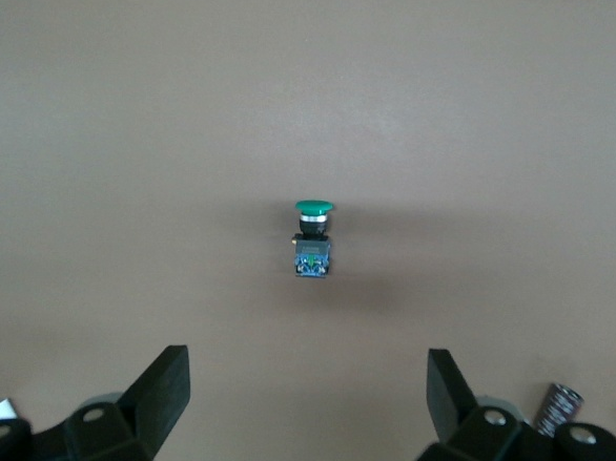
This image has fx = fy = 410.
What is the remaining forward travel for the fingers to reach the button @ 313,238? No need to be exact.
26 centimetres.
